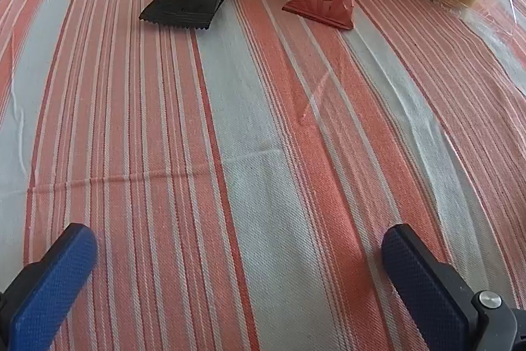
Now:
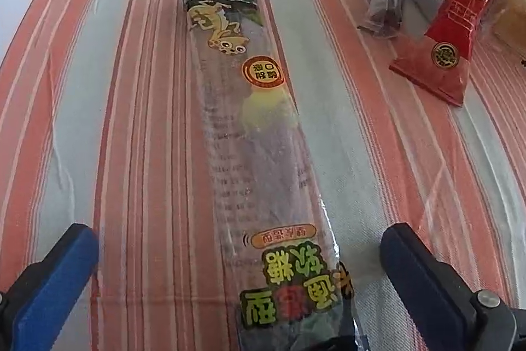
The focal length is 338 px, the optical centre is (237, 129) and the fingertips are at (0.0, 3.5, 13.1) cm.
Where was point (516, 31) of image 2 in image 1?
out of view
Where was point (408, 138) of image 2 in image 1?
[294, 54]
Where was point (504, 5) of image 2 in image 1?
out of view
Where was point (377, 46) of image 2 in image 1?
out of view
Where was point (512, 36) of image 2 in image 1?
out of view
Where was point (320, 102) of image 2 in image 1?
[216, 35]
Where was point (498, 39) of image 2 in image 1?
out of view
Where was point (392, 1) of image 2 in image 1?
out of view
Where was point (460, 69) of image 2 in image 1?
out of view
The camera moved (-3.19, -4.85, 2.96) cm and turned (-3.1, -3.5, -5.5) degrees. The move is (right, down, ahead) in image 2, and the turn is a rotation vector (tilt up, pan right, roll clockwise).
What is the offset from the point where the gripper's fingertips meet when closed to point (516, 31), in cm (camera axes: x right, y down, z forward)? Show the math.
Same point in image 1: out of view, so can't triangulate
Estimated depth ≈ 14.5 cm
Right of the camera ≈ 16.9 cm
Down from the camera ≈ -6.0 cm
Offset = (right, down, depth) − fingertips = (16.9, -6.0, 14.5) − (0.0, 3.5, 13.1) = (16.9, -9.5, 1.4) cm
Between the fingers? no
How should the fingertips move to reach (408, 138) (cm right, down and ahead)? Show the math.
Same point in image 1: (294, 54)
Lens distortion: significant, but it mostly cancels in the depth
Corrected for the turn = (294, 54) rotated by (3.1, 3.5, 5.5) degrees = (324, 40)
Shift in y = 40 − 138 = -98 px
Pixels from centre = 40 − 129 = -89 px
Depth = (focal length × move down − pixels from centre × move ahead) / shift = (338 × (-4.85) − (-89) × 2.96) / (-98) = (-1639.3 − (-263.44)) / (-98) = -1375.86 / (-98) = 14.0 cm
Right of the camera ≈ 7.7 cm
Down from the camera ≈ 0.4 cm
Offset = (right, down, depth) − fingertips = (7.7, 0.4, 14.0) − (0.0, 3.5, 13.1) = (7.7, -3.1, 0.9) cm
Between the fingers? no
